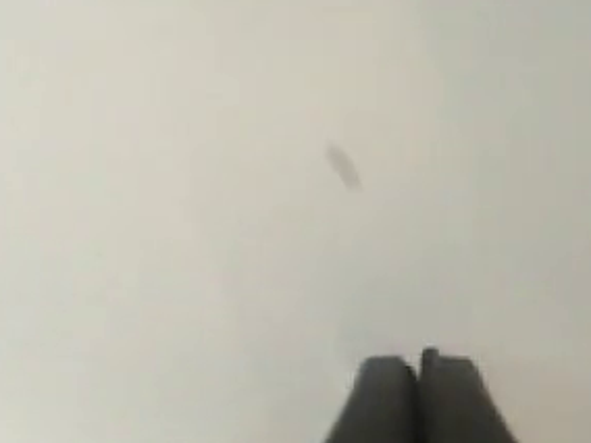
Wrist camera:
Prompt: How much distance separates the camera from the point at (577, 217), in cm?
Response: 14.3 centimeters.

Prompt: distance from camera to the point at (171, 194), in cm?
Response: 13.5 centimeters.

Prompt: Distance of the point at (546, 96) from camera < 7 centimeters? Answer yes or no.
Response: No.

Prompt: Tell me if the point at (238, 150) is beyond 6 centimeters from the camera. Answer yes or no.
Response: Yes.

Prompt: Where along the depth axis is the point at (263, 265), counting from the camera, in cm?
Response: 13.9 centimeters.

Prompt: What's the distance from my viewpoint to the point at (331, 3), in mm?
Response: 132 millimeters.

